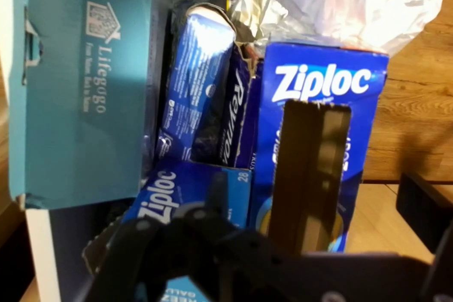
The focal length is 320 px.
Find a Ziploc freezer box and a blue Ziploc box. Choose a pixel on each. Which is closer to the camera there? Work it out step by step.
Ziploc freezer box: at (317, 71), depth ≈ 15.1 cm
Blue Ziploc box: at (192, 115), depth ≈ 28.6 cm
Compare the depths: 15.1 < 28.6
Closer to the camera: Ziploc freezer box
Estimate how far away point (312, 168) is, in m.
0.171
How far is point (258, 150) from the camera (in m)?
0.171
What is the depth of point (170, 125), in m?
0.298
